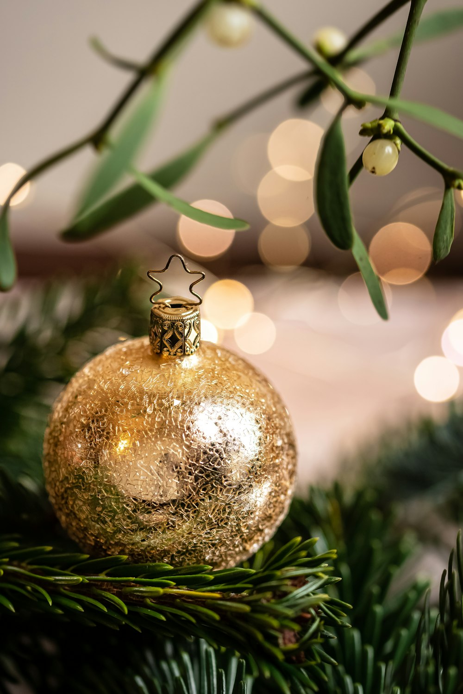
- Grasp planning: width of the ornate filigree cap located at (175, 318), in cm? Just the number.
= 1.2
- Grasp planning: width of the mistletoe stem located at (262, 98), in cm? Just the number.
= 0.3
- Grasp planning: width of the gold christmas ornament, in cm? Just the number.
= 6.2
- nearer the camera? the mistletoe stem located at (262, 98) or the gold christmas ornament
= gold christmas ornament
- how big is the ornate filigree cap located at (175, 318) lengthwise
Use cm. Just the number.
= 2.6
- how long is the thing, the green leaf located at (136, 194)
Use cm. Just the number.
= 4.5
